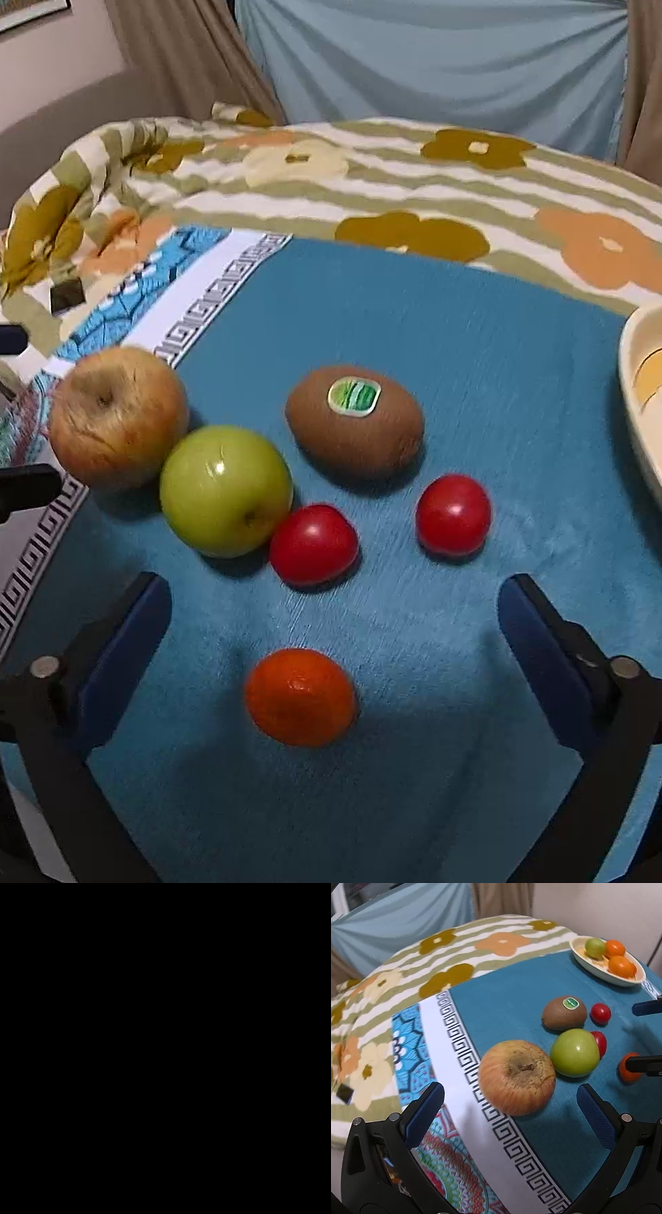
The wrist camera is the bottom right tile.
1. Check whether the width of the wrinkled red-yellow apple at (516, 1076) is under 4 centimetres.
No
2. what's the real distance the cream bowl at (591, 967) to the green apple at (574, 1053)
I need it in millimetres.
204 millimetres
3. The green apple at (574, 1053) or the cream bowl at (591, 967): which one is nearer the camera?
The green apple
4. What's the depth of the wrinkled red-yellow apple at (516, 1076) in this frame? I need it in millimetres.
118 millimetres
